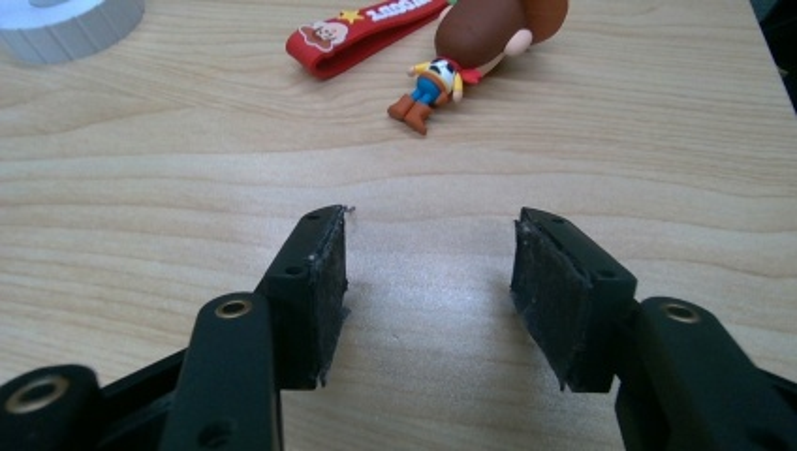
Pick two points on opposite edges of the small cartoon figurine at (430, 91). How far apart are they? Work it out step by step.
True size ~ 2.5 cm
Edges: (412, 127), (447, 60)
Apparent size = sqrt((447 - 412)**2 + (127 - 60)**2) = 76 px
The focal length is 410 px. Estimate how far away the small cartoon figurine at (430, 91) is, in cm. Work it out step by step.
Depth = focal length * true size / apparent size = 410 * 2.5 / 76 = 13.5 cm
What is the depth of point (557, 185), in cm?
13.1
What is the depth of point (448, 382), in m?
0.101
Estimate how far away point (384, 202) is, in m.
0.129
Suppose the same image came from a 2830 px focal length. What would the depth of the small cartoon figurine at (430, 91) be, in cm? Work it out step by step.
Depth = focal length * true size / apparent size = 2830 * 2.5 / 76 = 93.1 cm
